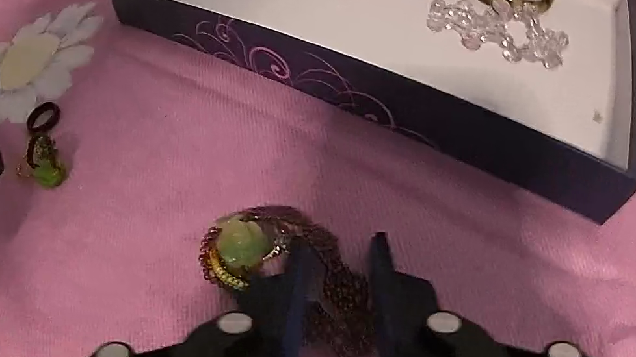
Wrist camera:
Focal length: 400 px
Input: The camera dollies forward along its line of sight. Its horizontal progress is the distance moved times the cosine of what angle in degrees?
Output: 57°.
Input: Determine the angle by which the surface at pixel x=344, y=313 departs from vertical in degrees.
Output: 84°.
